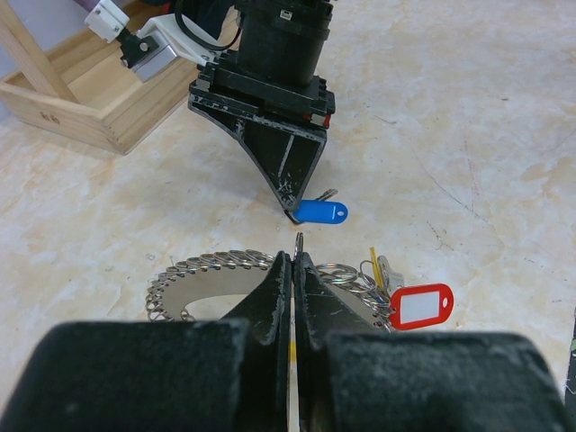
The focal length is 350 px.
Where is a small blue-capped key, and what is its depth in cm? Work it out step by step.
Pixel: (317, 211)
Endpoints: (296, 210), (347, 213)
Span in pixels = sqrt((347 - 296)^2 + (213 - 210)^2) = 51 px
Physical span ≈ 4.4 cm
Depth = focal length * physical span / span in pixels = 350 * 4.4 / 51 = 30.2 cm
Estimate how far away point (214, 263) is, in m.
0.18
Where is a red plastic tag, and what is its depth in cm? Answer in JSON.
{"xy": [427, 305], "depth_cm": 18.5}
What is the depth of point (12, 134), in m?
0.48
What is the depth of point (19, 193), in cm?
39.6
